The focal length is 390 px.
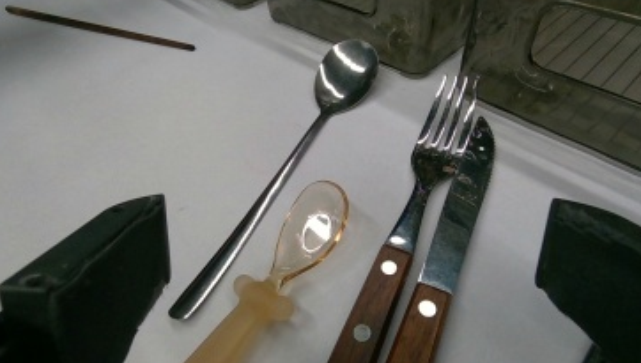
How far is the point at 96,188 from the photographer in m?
0.20

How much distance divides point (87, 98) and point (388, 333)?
0.26m

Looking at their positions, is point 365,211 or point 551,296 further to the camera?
point 365,211

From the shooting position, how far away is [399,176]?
0.611 feet

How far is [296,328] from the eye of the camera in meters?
0.14

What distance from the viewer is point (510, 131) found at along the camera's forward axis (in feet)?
0.65

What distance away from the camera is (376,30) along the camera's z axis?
9.21 inches

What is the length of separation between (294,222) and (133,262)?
0.336 feet

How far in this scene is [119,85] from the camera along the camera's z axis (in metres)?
0.27

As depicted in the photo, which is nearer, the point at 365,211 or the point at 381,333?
the point at 381,333

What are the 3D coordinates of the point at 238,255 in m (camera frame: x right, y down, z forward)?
(-0.036, 0.032, 0.167)

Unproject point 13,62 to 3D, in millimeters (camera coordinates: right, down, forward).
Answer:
(-260, -100, 317)

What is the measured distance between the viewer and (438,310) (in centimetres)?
13.4

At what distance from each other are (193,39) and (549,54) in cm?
25.3

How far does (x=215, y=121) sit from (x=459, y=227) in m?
0.15

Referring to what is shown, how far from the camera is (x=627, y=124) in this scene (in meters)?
0.16

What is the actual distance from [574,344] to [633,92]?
0.15m

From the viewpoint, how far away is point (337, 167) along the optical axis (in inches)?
7.65

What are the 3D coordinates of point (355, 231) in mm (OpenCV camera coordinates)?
(15, 22, 169)

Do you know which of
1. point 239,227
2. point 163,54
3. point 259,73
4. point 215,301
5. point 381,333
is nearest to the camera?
point 381,333

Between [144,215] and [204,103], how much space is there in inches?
7.24

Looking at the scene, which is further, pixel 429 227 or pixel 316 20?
pixel 316 20

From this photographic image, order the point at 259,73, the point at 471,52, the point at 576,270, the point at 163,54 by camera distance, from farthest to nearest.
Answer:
the point at 163,54, the point at 259,73, the point at 471,52, the point at 576,270
